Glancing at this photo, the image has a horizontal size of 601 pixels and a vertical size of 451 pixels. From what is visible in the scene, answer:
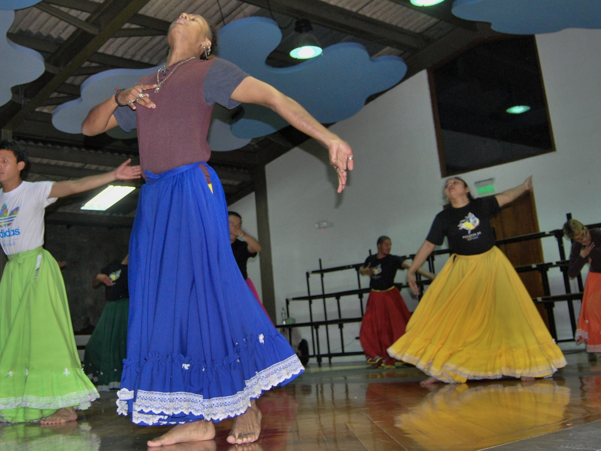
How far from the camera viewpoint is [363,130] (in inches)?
417

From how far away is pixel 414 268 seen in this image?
4.40m

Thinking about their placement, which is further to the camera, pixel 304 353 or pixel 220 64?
pixel 304 353

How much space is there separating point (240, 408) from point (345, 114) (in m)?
7.34

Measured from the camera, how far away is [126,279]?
20.9 feet

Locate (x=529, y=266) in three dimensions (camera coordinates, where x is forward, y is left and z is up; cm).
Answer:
(707, -263, -46)

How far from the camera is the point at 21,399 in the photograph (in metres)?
3.00

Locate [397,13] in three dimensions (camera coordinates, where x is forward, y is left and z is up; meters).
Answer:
(8.72, -1.37, 3.01)

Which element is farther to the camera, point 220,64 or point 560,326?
point 560,326

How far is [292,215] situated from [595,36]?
5.72 meters

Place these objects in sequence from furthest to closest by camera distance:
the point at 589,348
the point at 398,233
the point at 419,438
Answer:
the point at 398,233 > the point at 589,348 > the point at 419,438

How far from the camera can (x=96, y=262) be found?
13.4 meters

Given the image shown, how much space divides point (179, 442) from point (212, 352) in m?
0.30

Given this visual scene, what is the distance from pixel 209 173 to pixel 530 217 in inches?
294

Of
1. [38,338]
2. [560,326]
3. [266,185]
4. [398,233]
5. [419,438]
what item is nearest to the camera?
[419,438]

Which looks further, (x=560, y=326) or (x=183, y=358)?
(x=560, y=326)

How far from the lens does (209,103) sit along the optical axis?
2017mm

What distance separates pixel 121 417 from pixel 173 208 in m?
1.44

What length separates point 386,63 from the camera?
24.0 ft

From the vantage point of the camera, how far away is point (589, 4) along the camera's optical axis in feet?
21.1

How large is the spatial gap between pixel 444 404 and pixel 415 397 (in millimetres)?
466

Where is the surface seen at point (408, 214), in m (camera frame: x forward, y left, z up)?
(9.76, -1.71, 0.17)

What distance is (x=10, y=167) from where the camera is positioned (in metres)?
3.33
